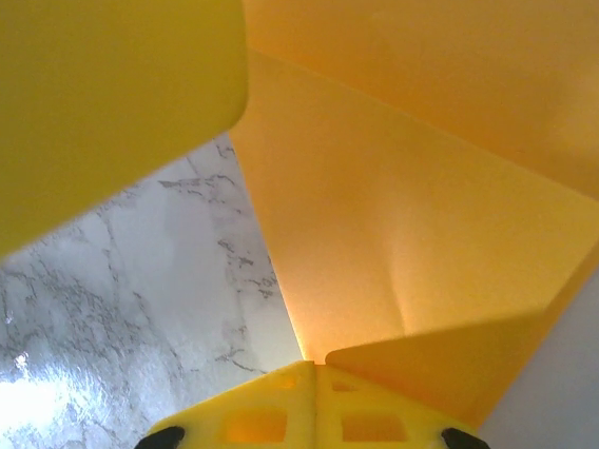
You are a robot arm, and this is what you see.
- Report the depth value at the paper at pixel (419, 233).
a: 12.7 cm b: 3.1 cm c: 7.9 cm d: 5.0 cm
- c: 7.9 cm
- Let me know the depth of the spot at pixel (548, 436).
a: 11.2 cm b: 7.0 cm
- b: 7.0 cm
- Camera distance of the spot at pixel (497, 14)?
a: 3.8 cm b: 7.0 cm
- b: 7.0 cm
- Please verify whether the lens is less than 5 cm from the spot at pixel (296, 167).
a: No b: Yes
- a: No
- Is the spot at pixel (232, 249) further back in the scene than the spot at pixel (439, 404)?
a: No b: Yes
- b: Yes
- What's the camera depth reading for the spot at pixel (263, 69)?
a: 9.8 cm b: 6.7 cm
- a: 9.8 cm
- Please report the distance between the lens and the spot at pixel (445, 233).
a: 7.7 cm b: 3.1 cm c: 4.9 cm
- a: 7.7 cm
